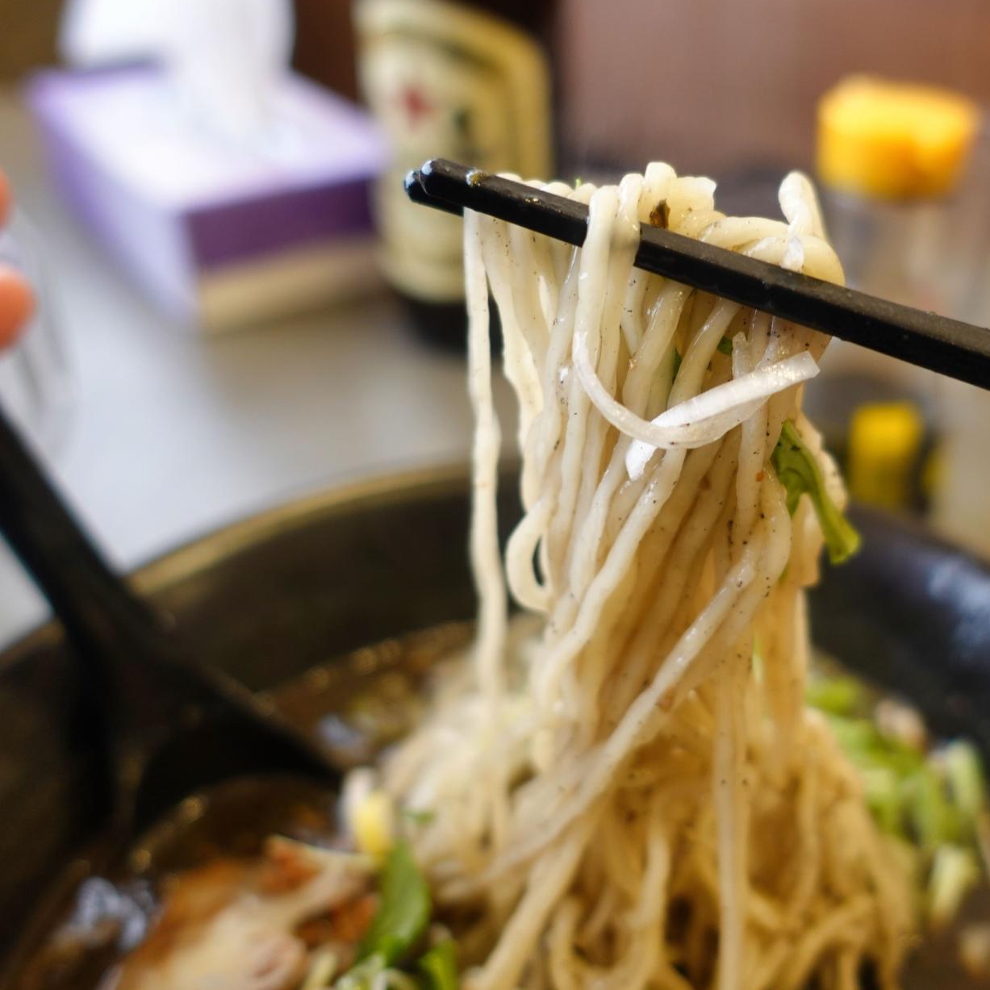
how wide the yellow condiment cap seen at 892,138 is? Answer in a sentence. Width-wise, the yellow condiment cap seen at 892,138 comes in at 47 mm.
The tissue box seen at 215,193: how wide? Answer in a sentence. The width across the tissue box seen at 215,193 works out to 131 mm.
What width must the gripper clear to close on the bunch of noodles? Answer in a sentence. In reality, the bunch of noodles is 59 mm wide.
